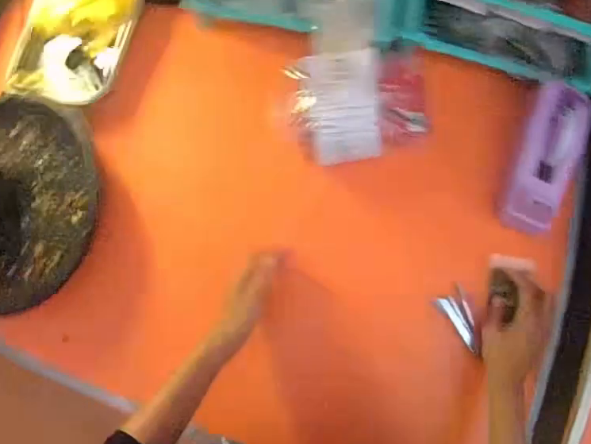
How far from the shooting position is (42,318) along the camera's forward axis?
61.7cm

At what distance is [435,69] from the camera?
634 millimetres

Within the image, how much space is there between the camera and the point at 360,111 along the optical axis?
1.888 ft

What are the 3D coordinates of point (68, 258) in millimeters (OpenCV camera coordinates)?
(-306, 53, 611)

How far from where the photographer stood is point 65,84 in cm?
66.8

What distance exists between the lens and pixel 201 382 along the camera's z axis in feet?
1.497

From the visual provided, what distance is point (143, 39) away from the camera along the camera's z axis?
2.554ft

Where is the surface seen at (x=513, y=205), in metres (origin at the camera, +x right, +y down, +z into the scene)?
(0.273, -0.017, 0.565)

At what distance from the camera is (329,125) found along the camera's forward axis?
0.579 meters

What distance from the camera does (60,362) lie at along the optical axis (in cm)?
62.2

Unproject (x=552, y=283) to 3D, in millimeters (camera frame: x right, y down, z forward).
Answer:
(349, 86, 590)

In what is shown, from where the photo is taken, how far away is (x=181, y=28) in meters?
0.781
